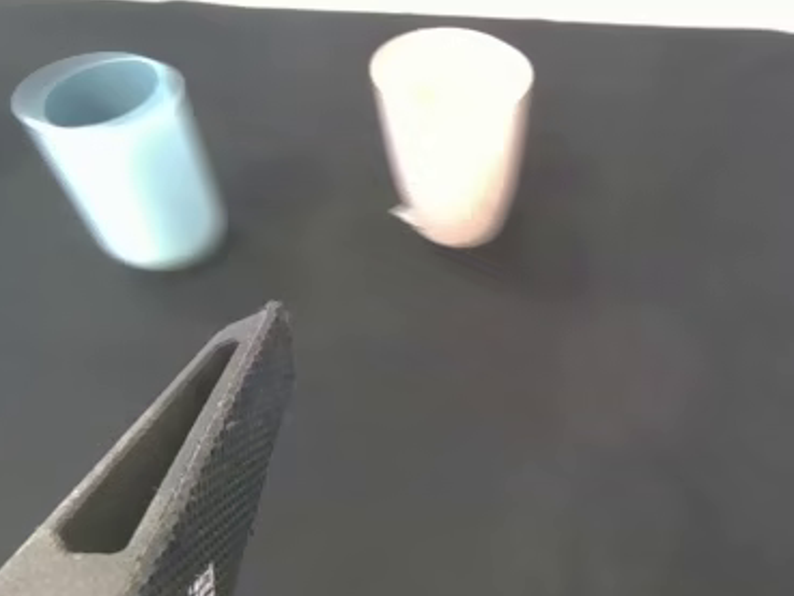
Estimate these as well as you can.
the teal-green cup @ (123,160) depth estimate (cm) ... 35.0
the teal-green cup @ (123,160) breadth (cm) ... 7.8
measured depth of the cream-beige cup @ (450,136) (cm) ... 36.2
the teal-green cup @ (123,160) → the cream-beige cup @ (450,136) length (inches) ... 6.5
